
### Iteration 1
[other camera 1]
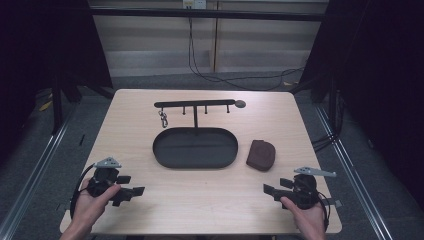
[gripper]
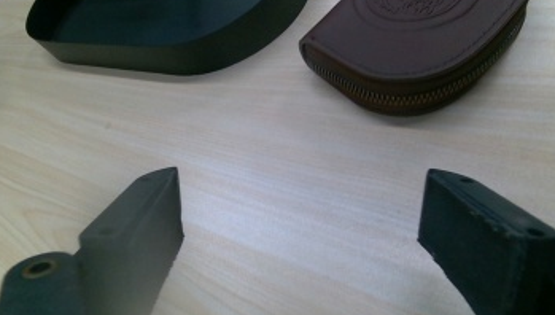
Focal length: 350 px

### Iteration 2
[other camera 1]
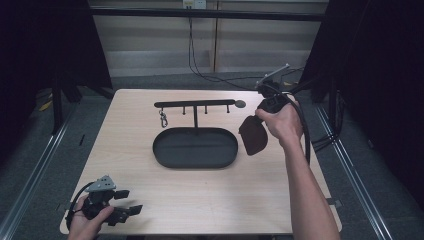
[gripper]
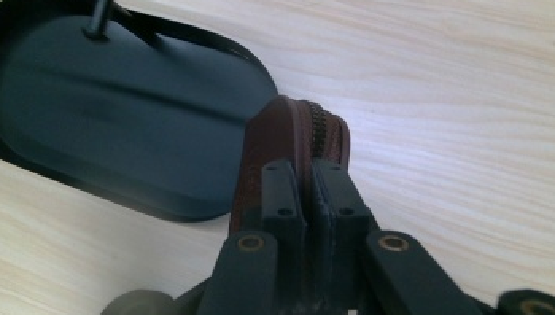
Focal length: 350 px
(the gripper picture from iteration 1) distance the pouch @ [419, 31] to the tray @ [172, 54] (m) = 0.153

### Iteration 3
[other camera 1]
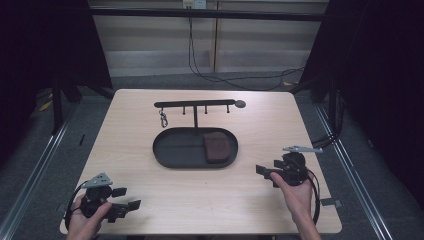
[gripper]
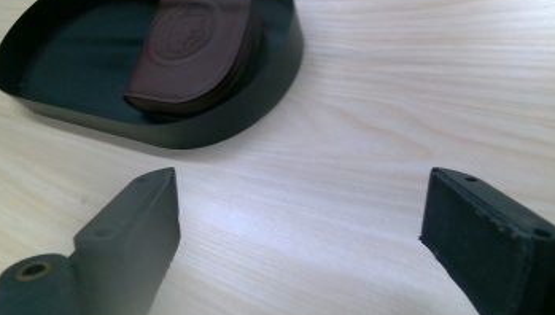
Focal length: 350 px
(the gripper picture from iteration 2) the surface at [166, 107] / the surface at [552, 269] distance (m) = 0.330
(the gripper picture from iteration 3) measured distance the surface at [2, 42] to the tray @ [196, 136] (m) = 0.251
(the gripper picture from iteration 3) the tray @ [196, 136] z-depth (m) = 0.215
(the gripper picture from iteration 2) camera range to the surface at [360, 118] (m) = 0.283
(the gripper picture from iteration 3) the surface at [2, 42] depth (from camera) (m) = 0.319
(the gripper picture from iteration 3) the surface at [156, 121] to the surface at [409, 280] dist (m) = 0.192
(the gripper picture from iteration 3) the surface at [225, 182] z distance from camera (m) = 0.209
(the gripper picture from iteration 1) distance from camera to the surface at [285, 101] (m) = 0.206
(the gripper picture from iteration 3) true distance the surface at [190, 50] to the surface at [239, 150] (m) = 0.077
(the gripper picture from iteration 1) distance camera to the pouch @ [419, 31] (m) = 0.163
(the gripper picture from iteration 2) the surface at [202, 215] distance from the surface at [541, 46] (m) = 0.299
